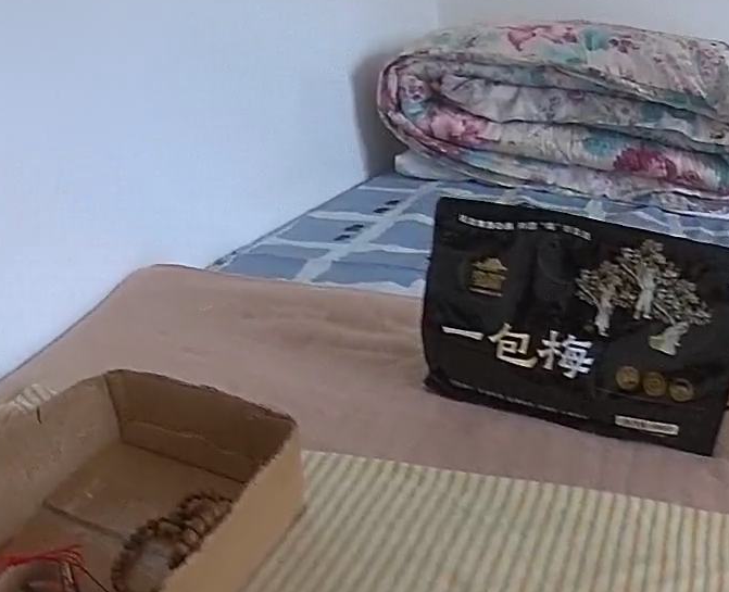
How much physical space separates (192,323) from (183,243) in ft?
0.727

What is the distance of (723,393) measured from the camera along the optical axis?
1.362 ft

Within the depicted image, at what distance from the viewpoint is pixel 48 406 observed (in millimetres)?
399

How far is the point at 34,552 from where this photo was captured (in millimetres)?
348

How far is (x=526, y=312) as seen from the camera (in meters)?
0.475

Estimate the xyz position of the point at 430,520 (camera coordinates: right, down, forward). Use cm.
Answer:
(4.0, 13.1, 37.6)

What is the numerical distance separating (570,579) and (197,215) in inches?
26.73

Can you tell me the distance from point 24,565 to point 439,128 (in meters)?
1.051

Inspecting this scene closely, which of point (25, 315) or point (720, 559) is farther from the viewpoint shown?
point (25, 315)

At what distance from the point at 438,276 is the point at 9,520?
34.4 cm

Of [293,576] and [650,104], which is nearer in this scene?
[293,576]

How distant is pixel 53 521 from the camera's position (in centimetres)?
37.2

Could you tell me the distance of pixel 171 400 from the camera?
1.369 ft

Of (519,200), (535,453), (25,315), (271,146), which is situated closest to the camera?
(535,453)

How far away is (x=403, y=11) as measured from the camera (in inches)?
55.12

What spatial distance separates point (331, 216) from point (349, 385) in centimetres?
56.7

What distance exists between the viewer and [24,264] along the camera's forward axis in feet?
1.997

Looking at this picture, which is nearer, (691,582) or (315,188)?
(691,582)

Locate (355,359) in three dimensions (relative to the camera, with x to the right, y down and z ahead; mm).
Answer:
(-8, 54, 576)

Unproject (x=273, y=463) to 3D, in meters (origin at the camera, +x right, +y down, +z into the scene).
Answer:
(-0.047, 0.086, 0.335)

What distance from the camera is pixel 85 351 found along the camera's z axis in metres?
0.608

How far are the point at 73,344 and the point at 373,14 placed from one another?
3.103 ft

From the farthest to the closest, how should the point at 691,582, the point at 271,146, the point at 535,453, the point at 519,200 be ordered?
the point at 519,200 > the point at 271,146 > the point at 535,453 > the point at 691,582
